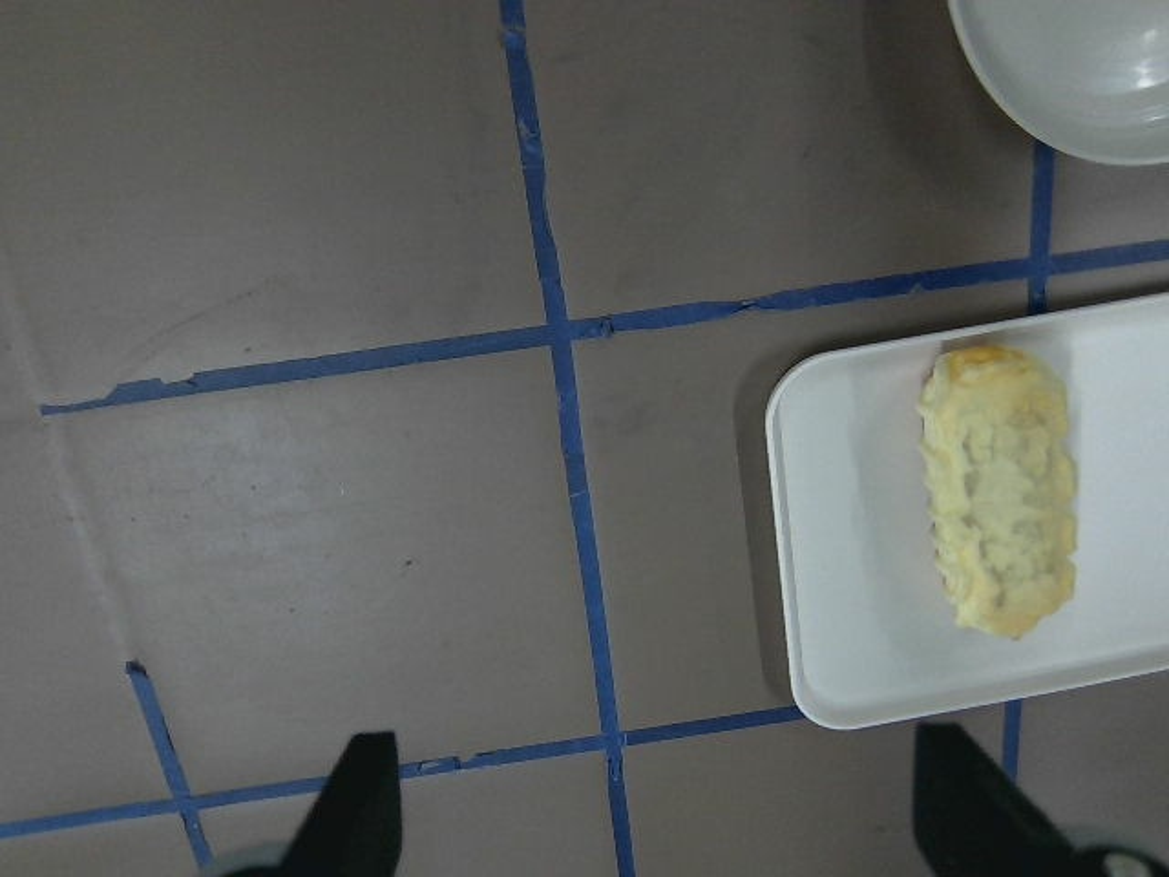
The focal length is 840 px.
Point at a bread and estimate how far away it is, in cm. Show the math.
Location: (1000, 474)
Endpoints: (931, 499), (1074, 482)
Size in the image = √((1074 - 931)² + (499 - 482)²) = 144 px
Actual size ≈ 6.7 cm
Depth = focal length × actual size / size in the image = 840 × 6.7 / 144 = 39.1 cm
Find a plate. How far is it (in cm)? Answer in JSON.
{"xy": [879, 653], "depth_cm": 47.8}
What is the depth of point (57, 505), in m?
0.42
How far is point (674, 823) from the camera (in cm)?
50.7
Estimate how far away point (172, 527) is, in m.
0.42
